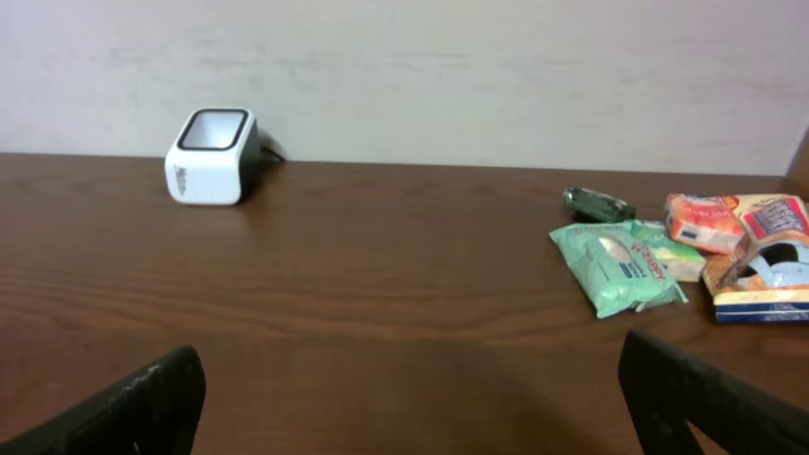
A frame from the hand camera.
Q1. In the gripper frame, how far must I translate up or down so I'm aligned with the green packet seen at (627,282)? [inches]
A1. 4.5 inches down

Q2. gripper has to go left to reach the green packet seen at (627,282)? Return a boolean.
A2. false

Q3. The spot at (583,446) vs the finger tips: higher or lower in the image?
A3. lower

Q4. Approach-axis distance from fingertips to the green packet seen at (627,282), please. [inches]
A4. about 8.8 inches

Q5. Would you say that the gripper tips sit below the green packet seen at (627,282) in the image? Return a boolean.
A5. true

